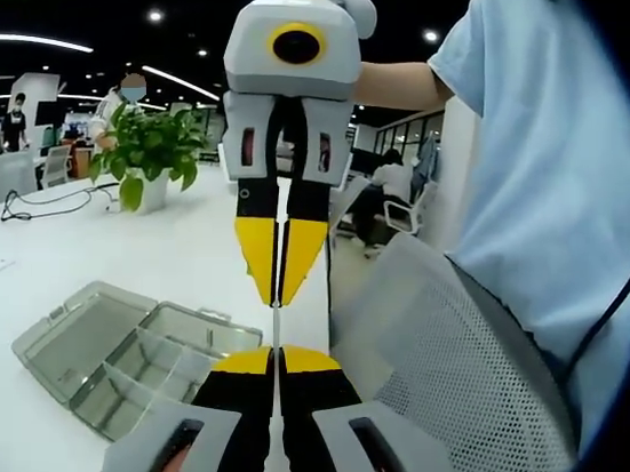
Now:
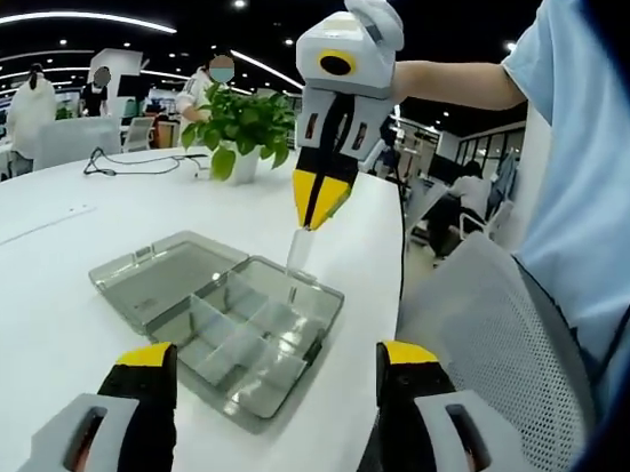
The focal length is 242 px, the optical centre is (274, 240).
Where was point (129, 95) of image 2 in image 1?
[47, 123]
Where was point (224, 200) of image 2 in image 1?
[135, 233]
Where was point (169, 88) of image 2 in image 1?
[86, 111]
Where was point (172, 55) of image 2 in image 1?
[88, 76]
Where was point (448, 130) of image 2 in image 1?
[365, 123]
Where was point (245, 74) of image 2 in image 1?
[159, 90]
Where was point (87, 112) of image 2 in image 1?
[8, 145]
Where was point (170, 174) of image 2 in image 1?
[83, 210]
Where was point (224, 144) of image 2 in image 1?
[131, 172]
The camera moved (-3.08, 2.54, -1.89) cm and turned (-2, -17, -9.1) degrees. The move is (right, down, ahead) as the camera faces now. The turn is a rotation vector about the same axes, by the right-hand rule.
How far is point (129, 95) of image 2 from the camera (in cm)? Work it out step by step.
Same point in image 1: (47, 123)
Lens distortion: too large to triangulate
Depth ≈ 261.3 cm
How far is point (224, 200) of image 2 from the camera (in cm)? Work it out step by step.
Same point in image 1: (135, 233)
Lens distortion: too large to triangulate
Depth ≈ 56.3 cm
